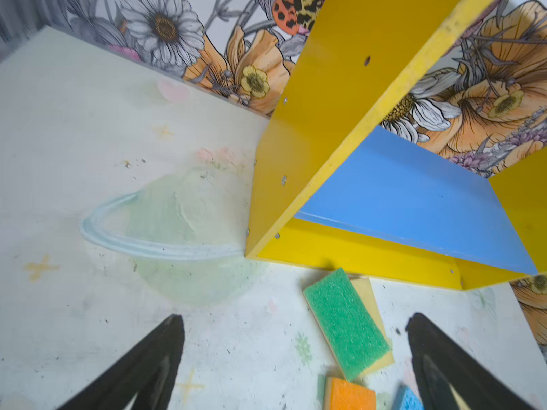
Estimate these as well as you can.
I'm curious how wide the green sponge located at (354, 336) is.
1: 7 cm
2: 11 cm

1: 7 cm

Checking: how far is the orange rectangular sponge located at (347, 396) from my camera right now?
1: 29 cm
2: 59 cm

1: 29 cm

